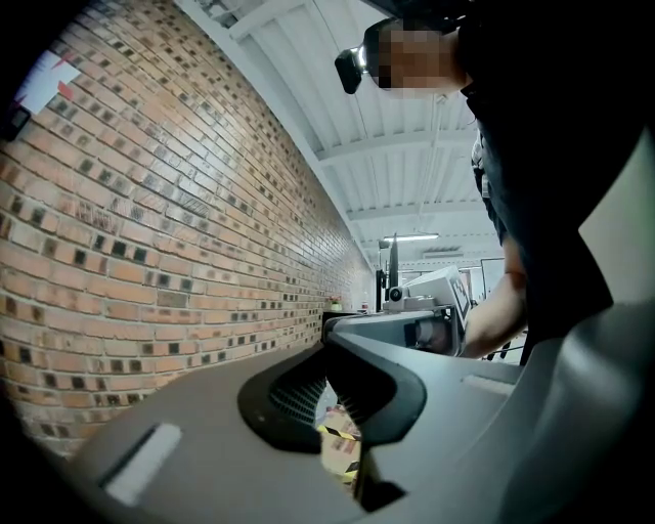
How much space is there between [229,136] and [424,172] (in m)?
2.435

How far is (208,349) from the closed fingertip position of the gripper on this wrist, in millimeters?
723

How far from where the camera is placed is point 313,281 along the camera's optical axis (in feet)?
4.809

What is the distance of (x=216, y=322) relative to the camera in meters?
0.563

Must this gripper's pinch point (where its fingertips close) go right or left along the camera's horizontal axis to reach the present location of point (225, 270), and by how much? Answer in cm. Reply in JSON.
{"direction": "left", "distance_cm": 47.5}

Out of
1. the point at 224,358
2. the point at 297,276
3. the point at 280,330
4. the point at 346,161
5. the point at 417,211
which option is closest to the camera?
the point at 224,358

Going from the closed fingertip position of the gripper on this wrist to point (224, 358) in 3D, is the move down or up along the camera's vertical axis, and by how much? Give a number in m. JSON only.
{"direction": "down", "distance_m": 0.407}

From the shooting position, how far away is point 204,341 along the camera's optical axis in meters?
0.495

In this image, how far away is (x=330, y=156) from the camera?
1.691 m

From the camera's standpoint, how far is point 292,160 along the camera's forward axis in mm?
1163

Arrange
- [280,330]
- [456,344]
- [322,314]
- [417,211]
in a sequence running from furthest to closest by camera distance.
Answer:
1. [417,211]
2. [322,314]
3. [280,330]
4. [456,344]

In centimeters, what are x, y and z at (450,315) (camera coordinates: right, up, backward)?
(12.4, -5.7, -12.6)

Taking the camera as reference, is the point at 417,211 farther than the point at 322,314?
Yes

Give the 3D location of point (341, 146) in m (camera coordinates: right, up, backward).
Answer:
(0.171, 1.385, -1.646)

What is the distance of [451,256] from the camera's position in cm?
404.3

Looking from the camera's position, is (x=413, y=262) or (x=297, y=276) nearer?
(x=297, y=276)

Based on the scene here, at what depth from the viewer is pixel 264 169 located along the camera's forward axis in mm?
870

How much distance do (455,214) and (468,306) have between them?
148.44 inches

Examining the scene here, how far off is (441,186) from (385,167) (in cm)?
112.6

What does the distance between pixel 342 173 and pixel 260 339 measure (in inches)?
89.66

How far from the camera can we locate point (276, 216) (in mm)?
994

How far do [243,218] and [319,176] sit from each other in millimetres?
1252

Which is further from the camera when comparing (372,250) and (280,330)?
(372,250)

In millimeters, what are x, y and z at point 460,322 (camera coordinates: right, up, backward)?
(138, -66, -125)

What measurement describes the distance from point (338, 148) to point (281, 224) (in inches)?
53.25

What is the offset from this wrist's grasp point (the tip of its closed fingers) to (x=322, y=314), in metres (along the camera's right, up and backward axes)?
(-0.057, -0.551, -1.521)

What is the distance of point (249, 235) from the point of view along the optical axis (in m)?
0.774
